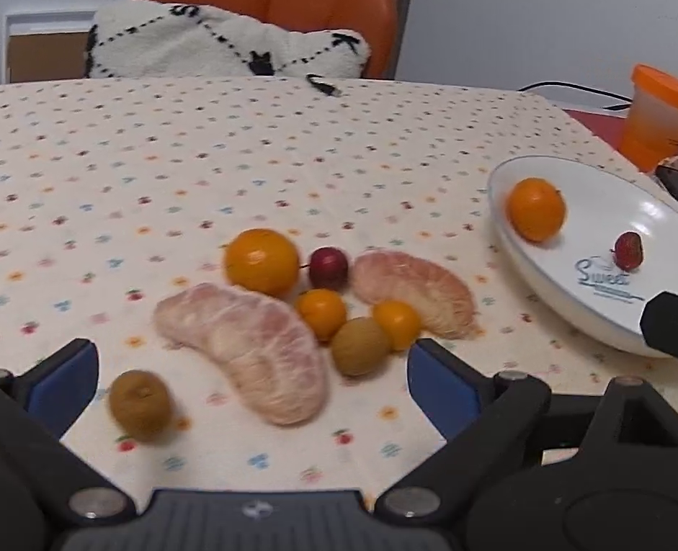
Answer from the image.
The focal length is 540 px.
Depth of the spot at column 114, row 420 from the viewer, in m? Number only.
0.189
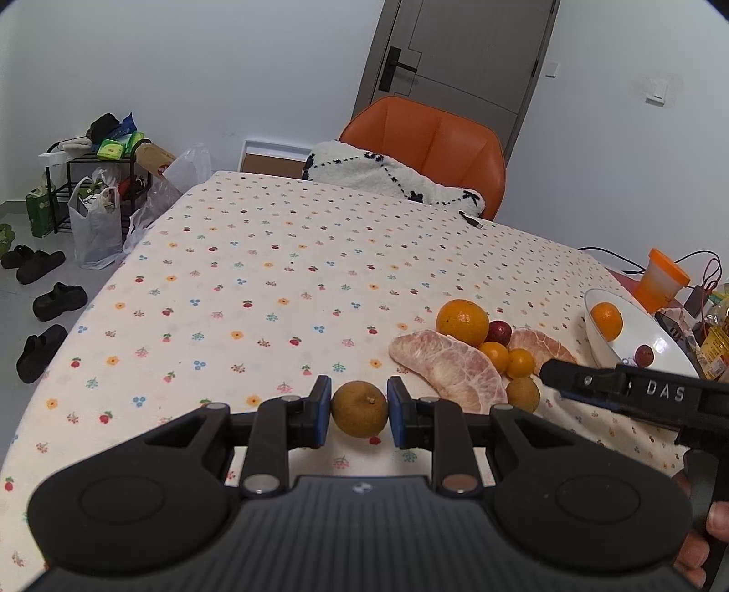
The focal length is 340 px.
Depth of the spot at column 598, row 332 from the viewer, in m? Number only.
0.250
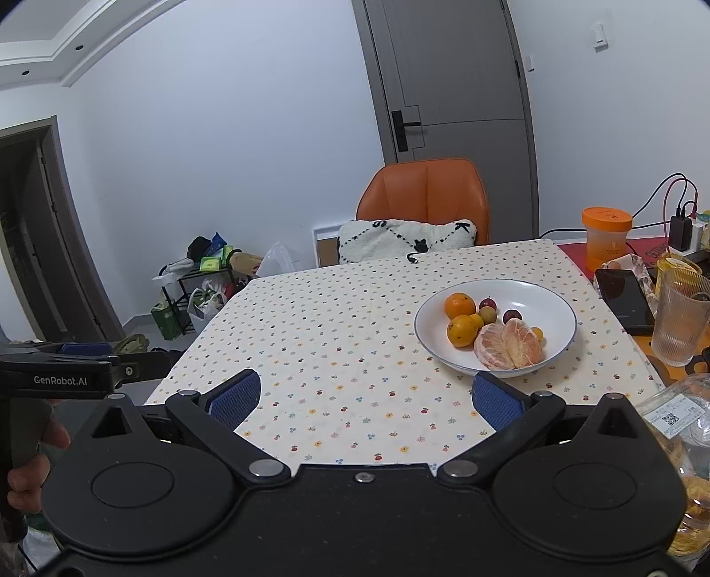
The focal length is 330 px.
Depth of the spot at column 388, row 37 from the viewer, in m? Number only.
1.423
